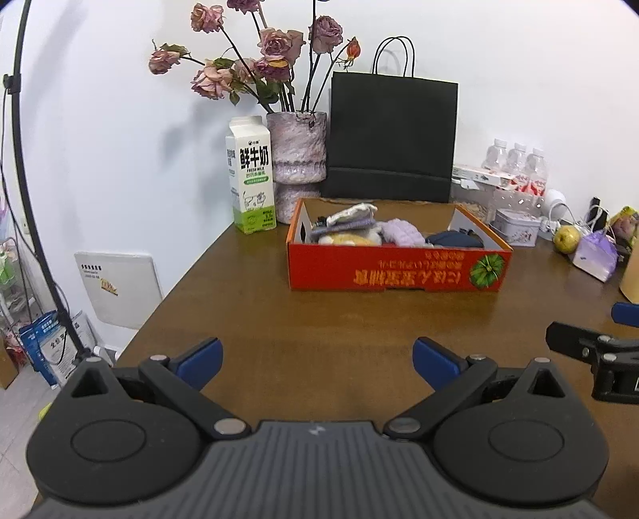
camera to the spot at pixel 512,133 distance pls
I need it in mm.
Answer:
578 millimeters
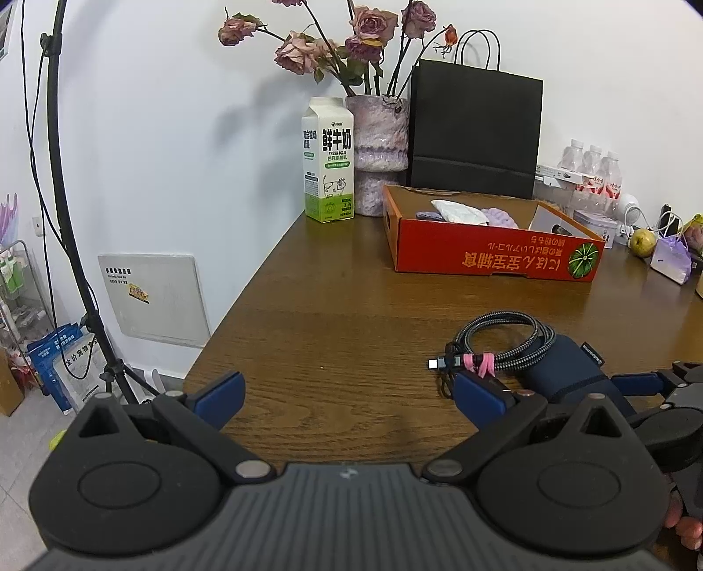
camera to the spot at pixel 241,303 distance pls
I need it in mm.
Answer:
345 millimeters
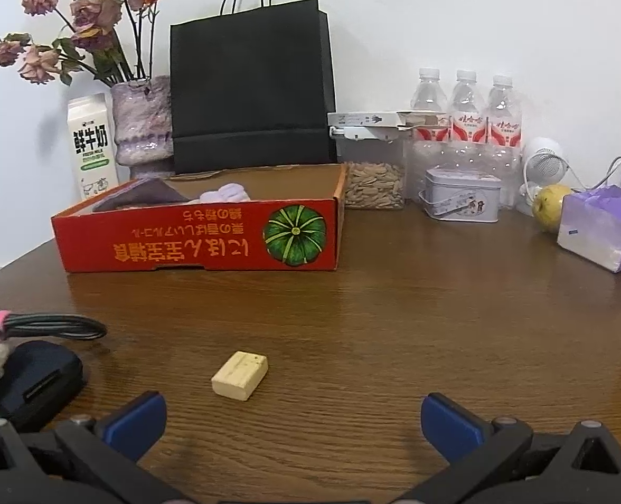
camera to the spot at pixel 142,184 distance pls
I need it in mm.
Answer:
417 millimeters
